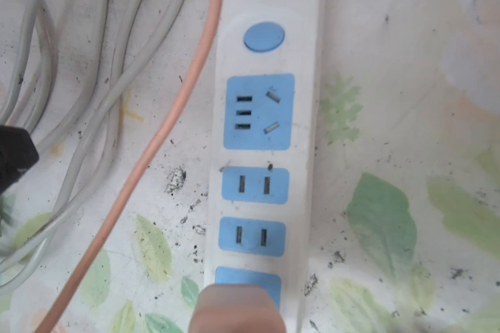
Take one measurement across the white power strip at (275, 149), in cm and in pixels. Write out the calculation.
Actual size ≈ 5.0 cm
Edge pixels: (212, 146), (313, 152)
Size in pixels = √((313 - 212)² + (152 - 146)²) = 101 px
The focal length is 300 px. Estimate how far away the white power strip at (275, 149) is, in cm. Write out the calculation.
Distance from the camera = focal length × actual size / size in pixels = 300 × 5.0 / 101 = 14.9 cm
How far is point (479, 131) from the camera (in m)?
0.141
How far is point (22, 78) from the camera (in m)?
0.214
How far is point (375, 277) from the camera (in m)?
0.157
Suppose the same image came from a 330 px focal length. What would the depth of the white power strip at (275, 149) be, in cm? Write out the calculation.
Distance from the camera = focal length × actual size / size in pixels = 330 × 5.0 / 101 = 16.3 cm
